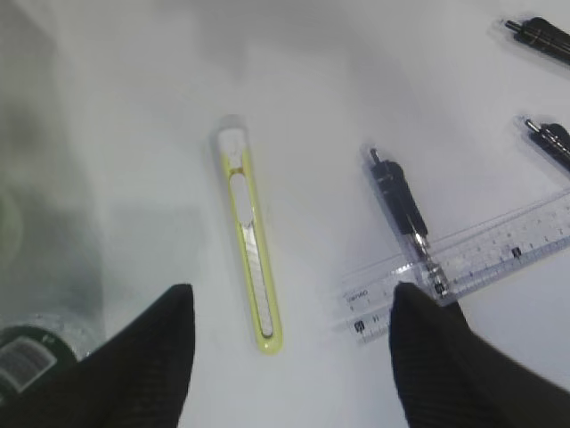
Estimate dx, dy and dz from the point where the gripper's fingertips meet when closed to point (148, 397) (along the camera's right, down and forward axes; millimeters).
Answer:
(-29, 3, -35)

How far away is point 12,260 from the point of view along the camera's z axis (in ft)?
0.823

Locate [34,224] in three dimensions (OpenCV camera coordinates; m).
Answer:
(-0.142, 0.014, 0.250)

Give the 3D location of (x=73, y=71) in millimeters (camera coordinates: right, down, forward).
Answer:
(-118, -71, 247)

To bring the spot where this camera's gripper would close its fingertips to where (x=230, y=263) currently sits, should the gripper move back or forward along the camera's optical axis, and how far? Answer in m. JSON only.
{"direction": "forward", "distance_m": 0.134}

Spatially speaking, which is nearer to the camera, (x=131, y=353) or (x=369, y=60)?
(x=131, y=353)

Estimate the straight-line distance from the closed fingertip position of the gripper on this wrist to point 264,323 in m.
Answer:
0.139

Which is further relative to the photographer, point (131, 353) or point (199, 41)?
point (199, 41)

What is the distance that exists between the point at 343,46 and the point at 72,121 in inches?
6.23

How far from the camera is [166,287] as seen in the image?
0.254 metres

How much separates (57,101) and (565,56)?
0.286m

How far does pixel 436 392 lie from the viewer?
0.089 meters

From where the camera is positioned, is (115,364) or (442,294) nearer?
(115,364)

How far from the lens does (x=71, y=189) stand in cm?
25.0

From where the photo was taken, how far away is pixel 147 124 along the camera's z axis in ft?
0.817

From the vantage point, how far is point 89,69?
9.72 inches

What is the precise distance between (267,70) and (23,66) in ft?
0.443

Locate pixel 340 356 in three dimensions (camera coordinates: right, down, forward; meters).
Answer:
(0.032, 0.091, 0.257)

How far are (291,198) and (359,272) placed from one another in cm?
5.8

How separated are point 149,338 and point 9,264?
0.208m

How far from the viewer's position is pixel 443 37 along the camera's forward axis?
0.824ft

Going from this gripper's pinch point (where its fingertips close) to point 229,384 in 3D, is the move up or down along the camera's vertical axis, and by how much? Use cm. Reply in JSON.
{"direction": "down", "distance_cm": 7.2}

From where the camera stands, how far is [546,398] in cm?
6.8

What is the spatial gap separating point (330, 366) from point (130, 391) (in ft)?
0.658

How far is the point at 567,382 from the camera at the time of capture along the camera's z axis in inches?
10.29
